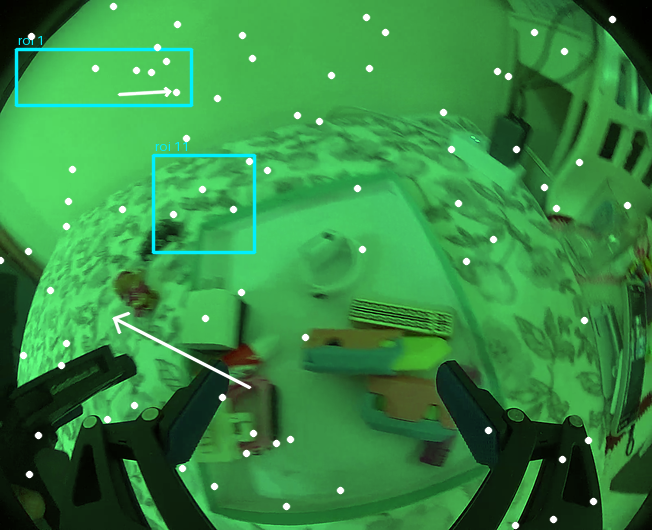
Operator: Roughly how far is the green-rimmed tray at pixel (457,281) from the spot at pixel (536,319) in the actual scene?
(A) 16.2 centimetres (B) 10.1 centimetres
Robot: (B)
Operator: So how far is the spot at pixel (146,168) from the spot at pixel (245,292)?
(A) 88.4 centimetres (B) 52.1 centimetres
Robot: (B)
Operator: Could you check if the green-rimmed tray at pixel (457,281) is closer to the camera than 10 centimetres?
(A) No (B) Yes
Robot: (A)
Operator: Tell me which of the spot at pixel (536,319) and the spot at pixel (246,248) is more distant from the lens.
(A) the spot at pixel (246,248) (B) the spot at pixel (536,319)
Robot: (A)
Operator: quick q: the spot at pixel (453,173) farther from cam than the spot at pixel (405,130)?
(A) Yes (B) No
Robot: (B)
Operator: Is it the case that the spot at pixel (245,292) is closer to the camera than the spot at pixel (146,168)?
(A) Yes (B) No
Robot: (A)
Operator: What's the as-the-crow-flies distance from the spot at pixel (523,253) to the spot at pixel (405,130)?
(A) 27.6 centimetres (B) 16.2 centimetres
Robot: (A)
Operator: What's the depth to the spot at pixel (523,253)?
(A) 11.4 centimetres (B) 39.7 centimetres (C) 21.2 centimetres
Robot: (C)
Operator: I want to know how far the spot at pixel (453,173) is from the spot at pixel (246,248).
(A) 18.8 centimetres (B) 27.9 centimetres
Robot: (B)
